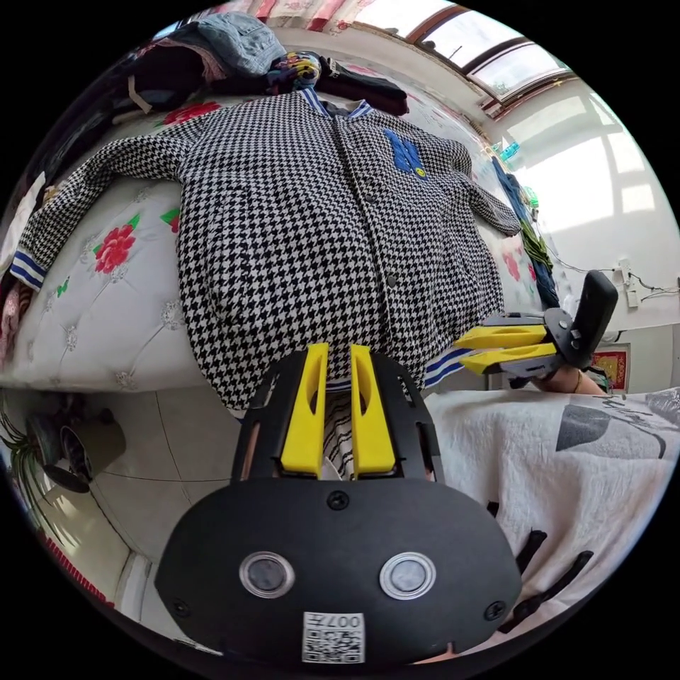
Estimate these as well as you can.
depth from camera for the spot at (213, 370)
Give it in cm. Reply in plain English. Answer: The camera is separated from the spot at (213, 370) by 19.9 cm.
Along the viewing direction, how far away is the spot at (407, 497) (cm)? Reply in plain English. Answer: The camera's distance to the spot at (407, 497) comes out to 4.6 cm.
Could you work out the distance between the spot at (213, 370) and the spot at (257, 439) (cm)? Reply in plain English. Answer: The Euclidean distance from the spot at (213, 370) to the spot at (257, 439) measures 17.8 cm.
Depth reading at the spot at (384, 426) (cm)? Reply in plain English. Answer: The distance from the camera to the spot at (384, 426) is 7.4 cm.
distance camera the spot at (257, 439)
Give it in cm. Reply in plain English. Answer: Measured from the camera, the spot at (257, 439) is 6.7 cm away.
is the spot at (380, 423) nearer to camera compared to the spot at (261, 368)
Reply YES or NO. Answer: YES.
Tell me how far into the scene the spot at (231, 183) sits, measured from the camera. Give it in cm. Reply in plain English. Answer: Looking through the camera, the spot at (231, 183) is about 17.4 cm away.
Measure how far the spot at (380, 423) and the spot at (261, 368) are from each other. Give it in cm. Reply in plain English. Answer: The Euclidean distance from the spot at (380, 423) to the spot at (261, 368) measures 17.4 cm.
